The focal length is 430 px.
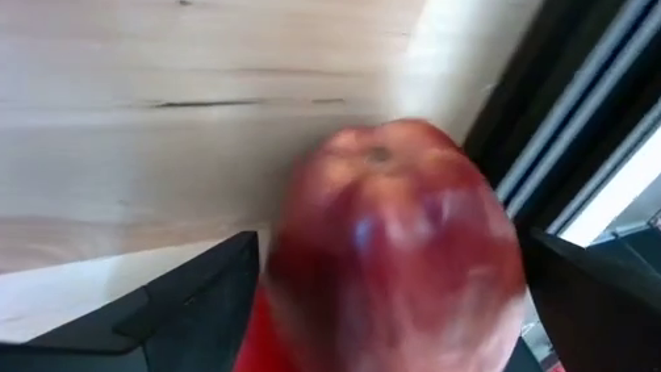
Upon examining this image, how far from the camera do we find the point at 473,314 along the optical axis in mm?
91

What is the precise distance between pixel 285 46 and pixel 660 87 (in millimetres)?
118

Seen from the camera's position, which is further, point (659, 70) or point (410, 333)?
point (659, 70)

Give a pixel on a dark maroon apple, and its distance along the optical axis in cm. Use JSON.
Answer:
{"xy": [396, 275], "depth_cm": 8.6}

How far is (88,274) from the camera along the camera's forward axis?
0.13m

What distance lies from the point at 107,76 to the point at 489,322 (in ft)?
0.31

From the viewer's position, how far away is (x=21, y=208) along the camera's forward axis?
10.3 centimetres

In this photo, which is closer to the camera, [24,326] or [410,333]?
[410,333]

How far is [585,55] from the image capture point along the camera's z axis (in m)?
0.11

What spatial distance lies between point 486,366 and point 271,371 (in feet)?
0.18

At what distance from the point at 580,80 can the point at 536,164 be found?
0.115 feet

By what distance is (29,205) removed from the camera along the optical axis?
0.10m

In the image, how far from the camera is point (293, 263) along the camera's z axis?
99 mm

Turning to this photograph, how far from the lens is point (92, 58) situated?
0.274ft

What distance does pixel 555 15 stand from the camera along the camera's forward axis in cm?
11.0

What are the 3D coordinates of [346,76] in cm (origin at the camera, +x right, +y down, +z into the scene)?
(0.4, -2.8, 10.9)

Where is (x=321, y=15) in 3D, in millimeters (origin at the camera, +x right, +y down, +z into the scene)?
(-2, -37, 93)
